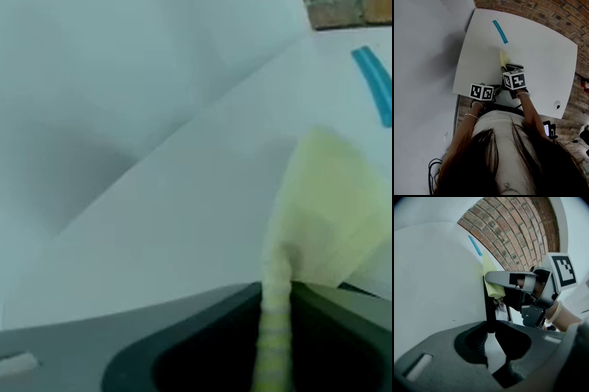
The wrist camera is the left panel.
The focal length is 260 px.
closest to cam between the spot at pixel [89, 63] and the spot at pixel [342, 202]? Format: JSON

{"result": "spot at pixel [342, 202]"}

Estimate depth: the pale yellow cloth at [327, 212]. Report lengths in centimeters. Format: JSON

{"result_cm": 11.3}

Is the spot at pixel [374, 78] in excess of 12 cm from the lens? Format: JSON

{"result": true}

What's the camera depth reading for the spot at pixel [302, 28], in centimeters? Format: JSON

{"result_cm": 37.3}

